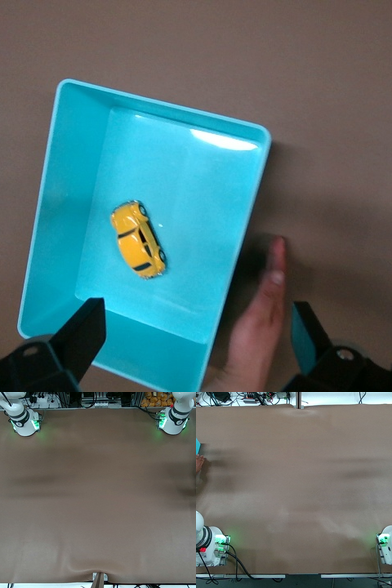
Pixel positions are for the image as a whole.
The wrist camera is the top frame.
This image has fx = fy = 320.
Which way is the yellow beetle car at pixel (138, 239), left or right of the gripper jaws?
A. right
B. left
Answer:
B
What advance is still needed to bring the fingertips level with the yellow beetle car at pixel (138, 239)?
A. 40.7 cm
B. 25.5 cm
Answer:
B
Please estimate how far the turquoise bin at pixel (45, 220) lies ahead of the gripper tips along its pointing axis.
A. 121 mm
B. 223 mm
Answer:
B
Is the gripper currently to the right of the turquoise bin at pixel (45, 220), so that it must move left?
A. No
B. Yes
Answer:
B
